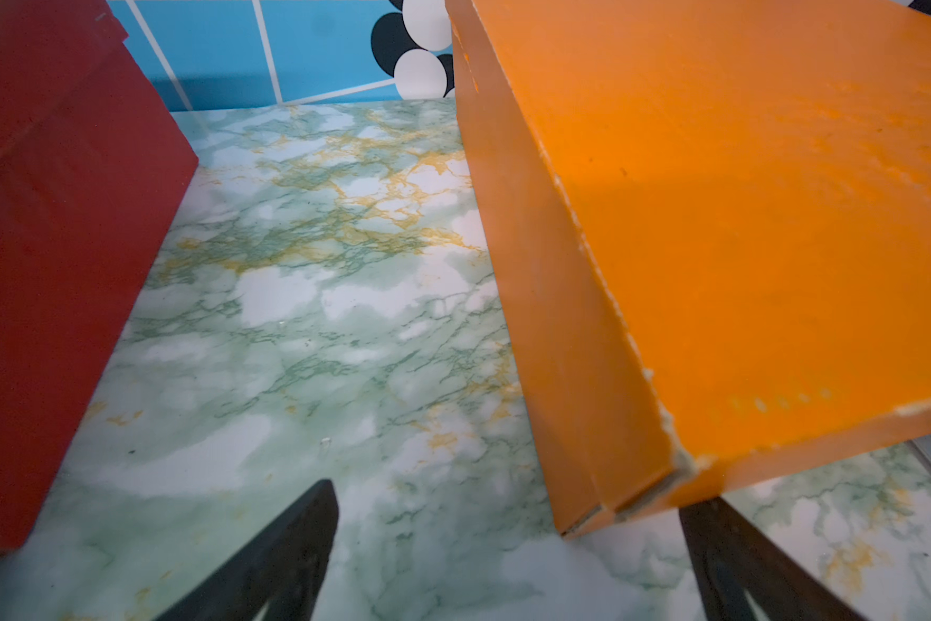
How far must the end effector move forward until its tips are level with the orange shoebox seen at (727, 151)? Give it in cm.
4.2
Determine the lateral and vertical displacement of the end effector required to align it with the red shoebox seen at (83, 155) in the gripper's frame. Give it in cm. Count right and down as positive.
[-19.6, -6.9]
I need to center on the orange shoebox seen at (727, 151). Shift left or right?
right
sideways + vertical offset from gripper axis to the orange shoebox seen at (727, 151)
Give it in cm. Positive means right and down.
[6.2, -7.8]
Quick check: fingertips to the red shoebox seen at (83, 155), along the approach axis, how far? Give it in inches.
4.4
